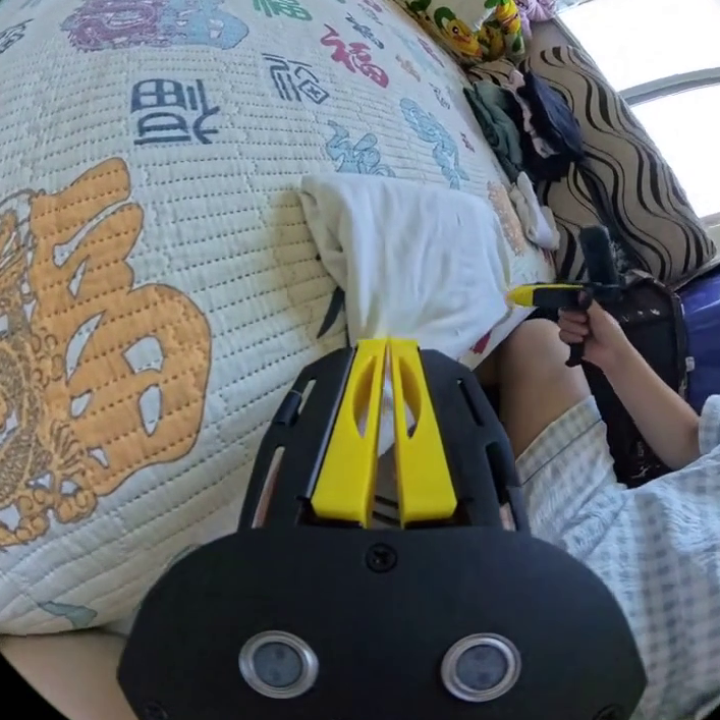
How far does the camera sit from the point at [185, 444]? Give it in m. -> 0.136
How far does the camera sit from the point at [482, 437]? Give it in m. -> 0.076
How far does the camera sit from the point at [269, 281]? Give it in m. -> 0.183
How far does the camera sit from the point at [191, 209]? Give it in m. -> 0.148
